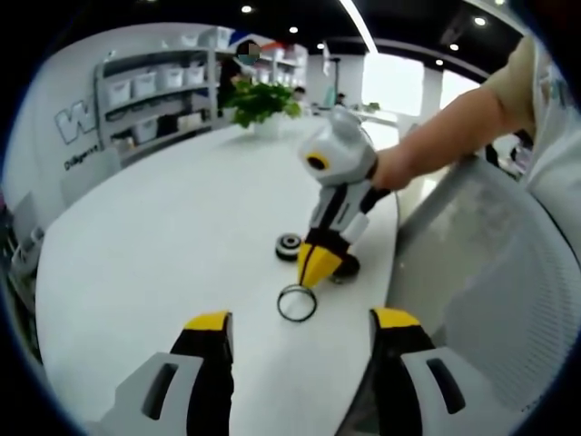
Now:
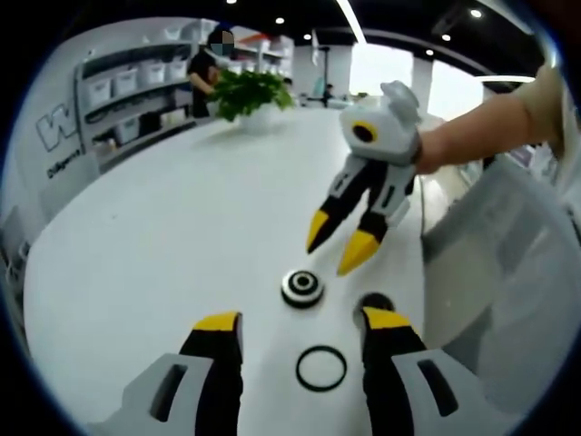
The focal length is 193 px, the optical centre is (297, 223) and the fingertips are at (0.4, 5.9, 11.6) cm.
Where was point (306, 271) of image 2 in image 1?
[292, 233]
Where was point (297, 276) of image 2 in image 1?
[286, 237]
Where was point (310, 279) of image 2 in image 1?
[296, 239]
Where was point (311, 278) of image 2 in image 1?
[296, 239]
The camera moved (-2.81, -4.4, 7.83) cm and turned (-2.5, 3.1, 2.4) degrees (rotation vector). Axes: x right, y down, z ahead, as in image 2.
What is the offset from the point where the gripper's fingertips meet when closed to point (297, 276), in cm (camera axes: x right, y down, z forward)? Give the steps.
Match in image 1: (286, 237)
Lens distortion: small
Corrected for the turn = (286, 237) rotated by (2.5, -3.1, -2.4) degrees = (276, 229)
Shift in y = 229 - 276 = -47 px
Pixels from centre = 229 - 223 = 6 px
Depth = (focal length * move down - pixels from centre * move ahead) / shift = (193 * (-4.4) - 6 * 7.83) / (-47) = (-849.2 - 46.98) / (-47) = -896.18 / (-47) = 19.1 cm
Right of the camera ≈ 0.0 cm
Down from the camera ≈ 5.4 cm
Offset = (right, down, depth) - fingertips = (0.0, 5.4, 19.1) - (0.4, 5.9, 11.6) = (-0.4, -0.5, 7.5) cm
Would the fingertips close on that exact spot? no
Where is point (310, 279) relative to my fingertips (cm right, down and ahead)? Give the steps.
Match in image 1: (296, 239)
Lens distortion: small
Corrected for the turn = (296, 239) rotated by (2.5, -3.1, -2.4) degrees = (286, 231)
Shift in y = 231 - 279 = -48 px
Pixels from centre = 231 - 223 = 8 px
Depth = (focal length * move down - pixels from centre * move ahead) / shift = (193 * (-4.4) - 8 * 7.83) / (-48) = (-849.2 - 62.64) / (-48) = -911.84 / (-48) = 19.0 cm
Right of the camera ≈ 1.4 cm
Down from the camera ≈ 5.7 cm
Offset = (right, down, depth) - fingertips = (1.4, 5.7, 19.0) - (0.4, 5.9, 11.6) = (1.0, -0.2, 7.4) cm
Would the fingertips close on that exact spot? no
